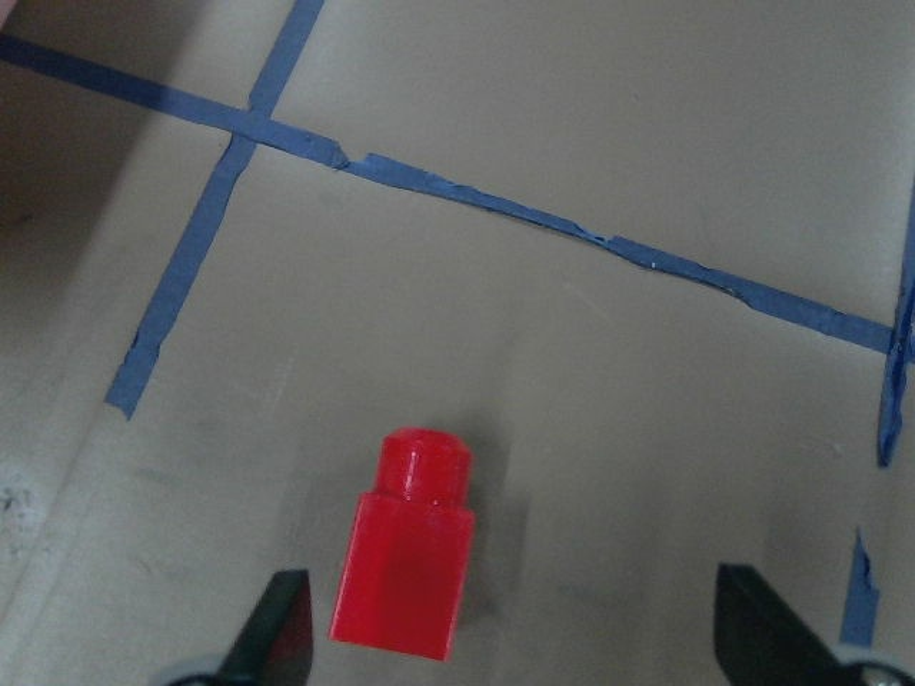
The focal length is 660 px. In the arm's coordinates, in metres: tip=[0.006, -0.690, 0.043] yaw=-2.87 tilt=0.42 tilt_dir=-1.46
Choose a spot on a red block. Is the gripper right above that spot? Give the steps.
Red block: pixel (402, 585)
Spot straight below the gripper: (490, 575)
Error right in the image ≈ -0.025 m
Error up in the image ≈ 0.000 m
Image right, in the arm's axes = (cos(yaw), sin(yaw)) = (cos(-2.87), sin(-2.87)) = (-0.963, -0.268)
Image up, in the arm's axes = (-sin(yaw), cos(yaw)) = (0.268, -0.963)
Move = error right × image right + error up × image up = -0.025 × (-0.963, -0.268) + 0.000 × (0.268, -0.963) = (0.024, 0.007) m
Target = tip + move = (0.006, -0.690) + (0.024, 0.007) = (0.030, -0.683) m
Length of the move = √(0.024² + 0.007²) = 0.025 m
Lined up (within 0.02 m)? 0.025 ≥ 0.02, so no
